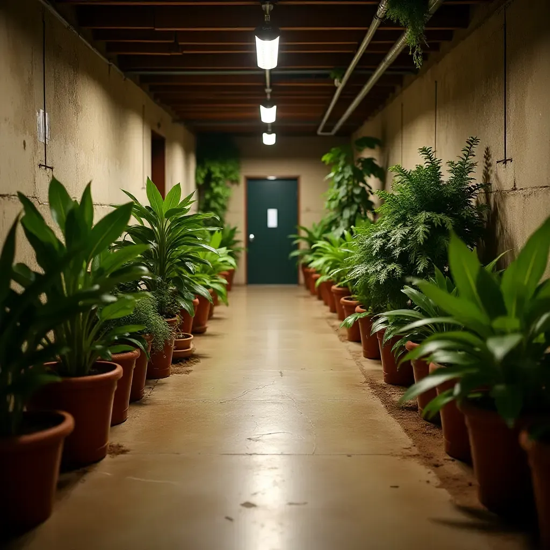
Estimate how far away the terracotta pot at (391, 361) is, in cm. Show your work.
Endpoints: (385, 329), (393, 385)
Real span ≈ 38.2 cm
Apparent span = √((393 - 385)² + (385 - 329)²) = 57 px
Focal length ≈ 620 px
Distance = focal length × real span / apparent span = 620 × 38.2 / 57 = 415.5 cm
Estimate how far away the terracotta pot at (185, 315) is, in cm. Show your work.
Endpoints: (196, 297), (187, 333)
Real span ≈ 33.5 cm
Apparent span = √((196 - 187)² + (333 - 297)²) = 37 px
Distance = focal length × real span / apparent span = 620 × 33.5 / 37 = 561.4 cm
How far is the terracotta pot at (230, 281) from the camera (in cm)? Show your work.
Endpoints: (231, 269), (227, 291)
Real span ≈ 38.1 cm
Apparent span = √((231 - 227)² + (291 - 269)²) = 22 px
Distance = focal length × real span / apparent span = 620 × 38.1 / 22 = 1073.7 cm
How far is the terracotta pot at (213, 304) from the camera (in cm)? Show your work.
Endpoints: (211, 289), (210, 318)
Real span ≈ 36.3 cm
Apparent span = √((211 - 210)² + (318 - 289)²) = 29 px
Distance = focal length × real span / apparent span = 620 × 36.3 / 29 = 776.1 cm
